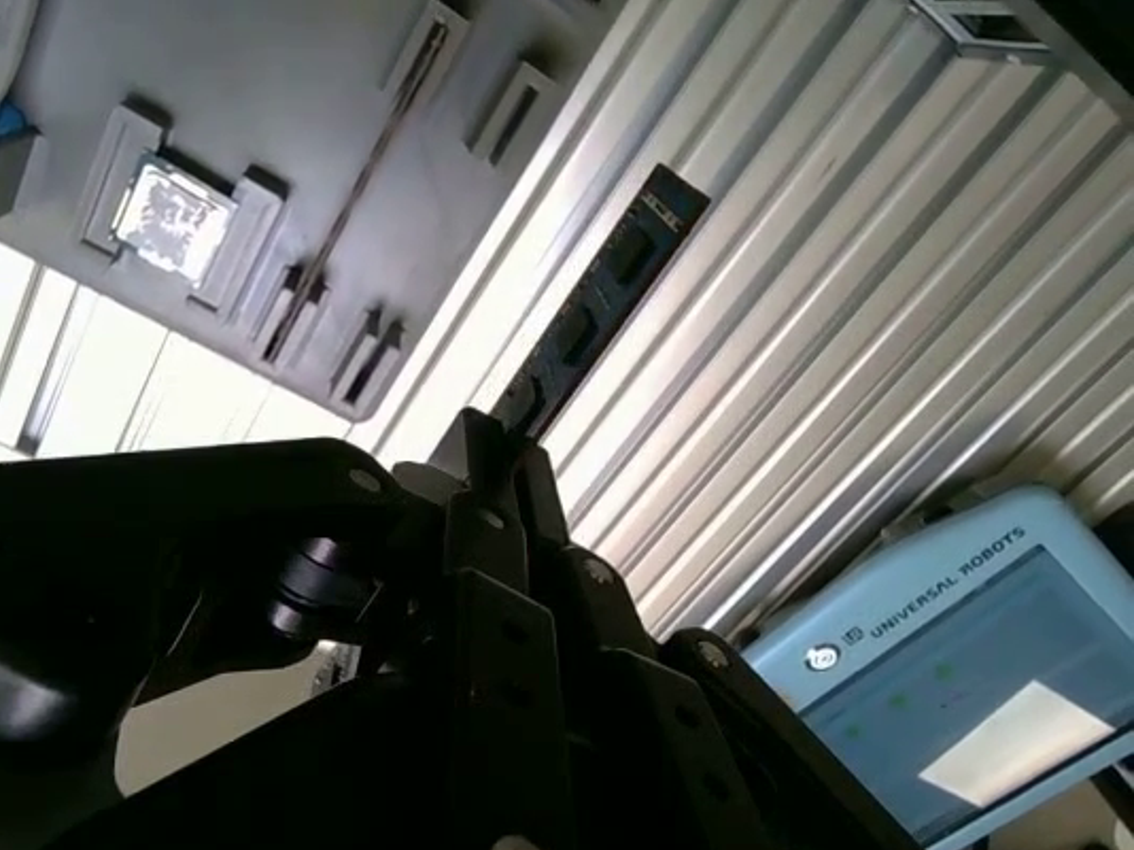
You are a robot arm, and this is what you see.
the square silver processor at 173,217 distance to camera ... 12.1in
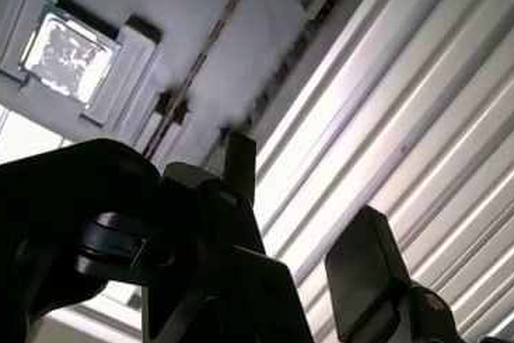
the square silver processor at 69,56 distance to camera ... 10.2in
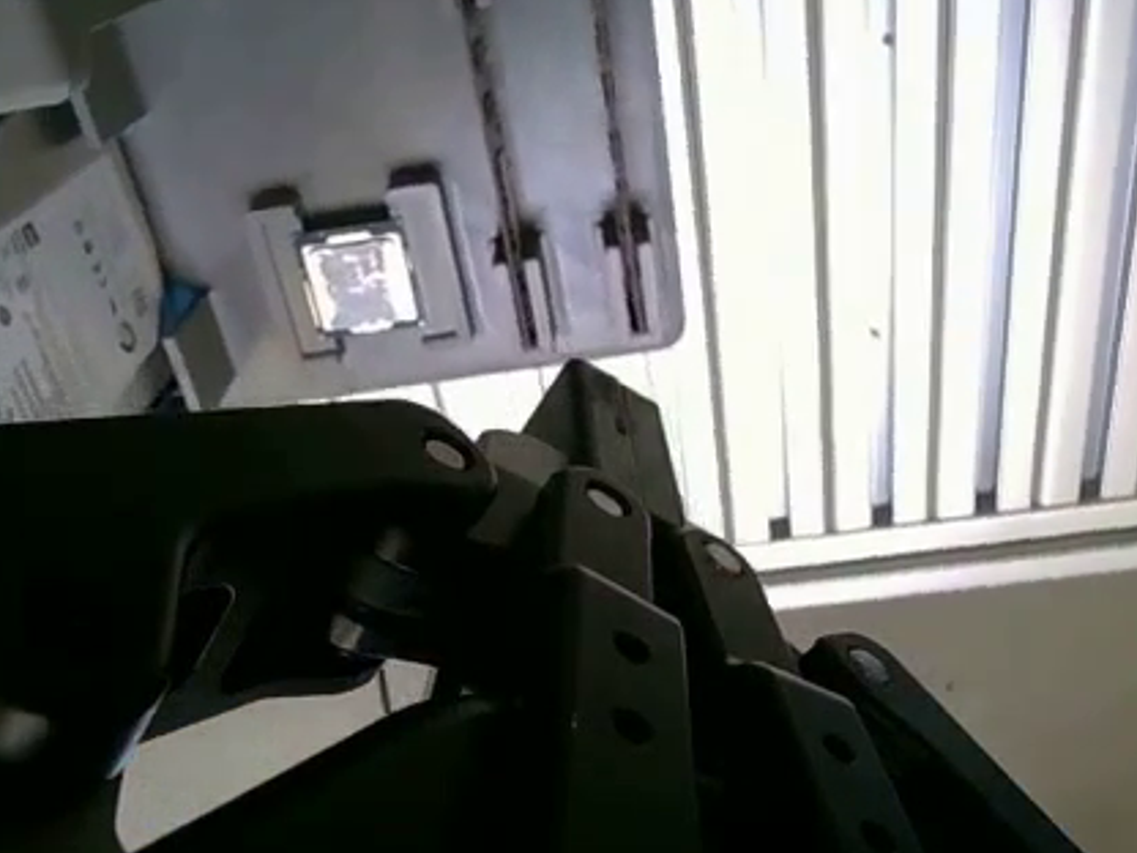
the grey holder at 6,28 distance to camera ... 7.7in
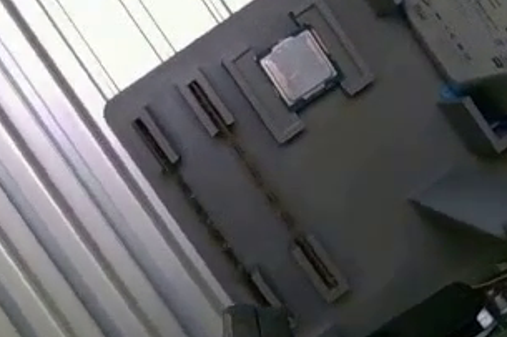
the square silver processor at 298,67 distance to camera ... 14.2in
